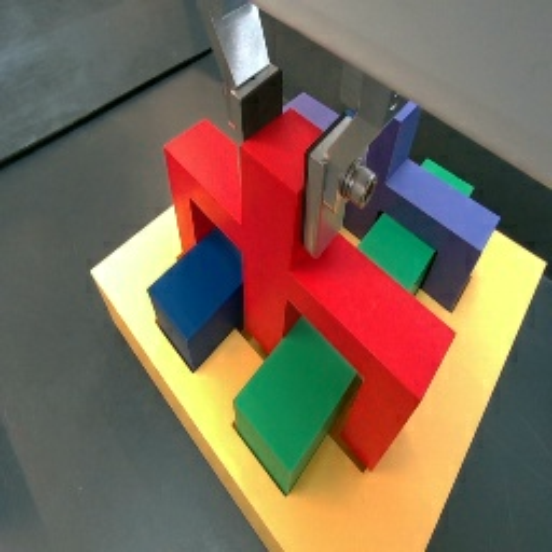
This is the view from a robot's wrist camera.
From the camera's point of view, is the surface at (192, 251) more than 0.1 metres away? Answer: Yes.
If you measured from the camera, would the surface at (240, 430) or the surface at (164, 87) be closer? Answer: surface at (240, 430)
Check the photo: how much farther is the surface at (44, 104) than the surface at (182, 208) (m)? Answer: 0.186
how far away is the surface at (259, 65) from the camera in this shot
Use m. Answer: 0.127
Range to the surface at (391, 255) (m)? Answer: 0.206
